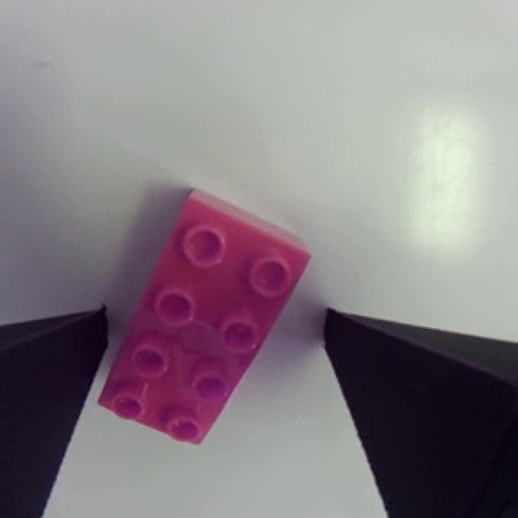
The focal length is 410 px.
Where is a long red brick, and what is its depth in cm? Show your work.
Location: (200, 317)
Opposite edges: (141, 295), (258, 349)
Span in pixels = sqrt((258 - 141)^2 + (349 - 295)^2) = 129 px
Real span ≈ 3.3 cm
Depth = focal length * real span / span in pixels = 410 * 3.3 / 129 = 10.5 cm
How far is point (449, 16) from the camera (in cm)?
9.7
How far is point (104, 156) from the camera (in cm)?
10.6
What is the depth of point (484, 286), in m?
0.111
